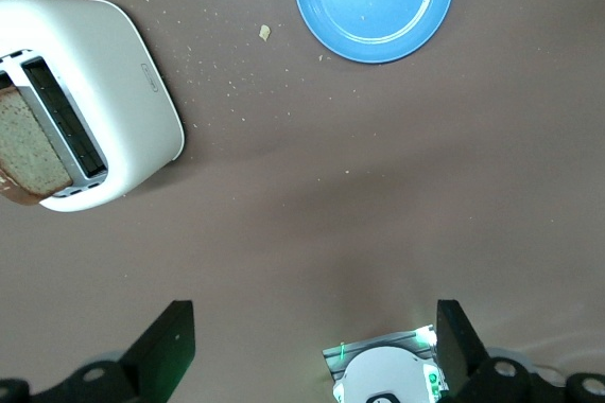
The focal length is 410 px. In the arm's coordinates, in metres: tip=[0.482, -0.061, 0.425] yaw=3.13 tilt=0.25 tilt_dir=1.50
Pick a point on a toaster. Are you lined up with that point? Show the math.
Toaster: pixel (74, 55)
Spot straight below the gripper: (339, 95)
Gap right in the picture ≈ -0.259 m
Gap up in the picture ≈ 0.076 m
Picture right, in the arm's axes = (cos(yaw), sin(yaw)) = (cos(3.13), sin(3.13)) = (-1.000, 0.012)
Picture up, in the arm's axes = (-sin(yaw), cos(yaw)) = (-0.012, -1.000)
Move = gap right · picture right + gap up · picture up = -0.259 · (-1.000, 0.012) + 0.076 · (-0.012, -1.000) = (0.258, -0.079) m
Target = tip + move = (0.482, -0.061) + (0.258, -0.079) = (0.740, -0.140) m
Distance to move = √(0.258² + (-0.079)²) = 0.270 m
Lined up (within 0.02 m)? 0.270 ≥ 0.02, so no
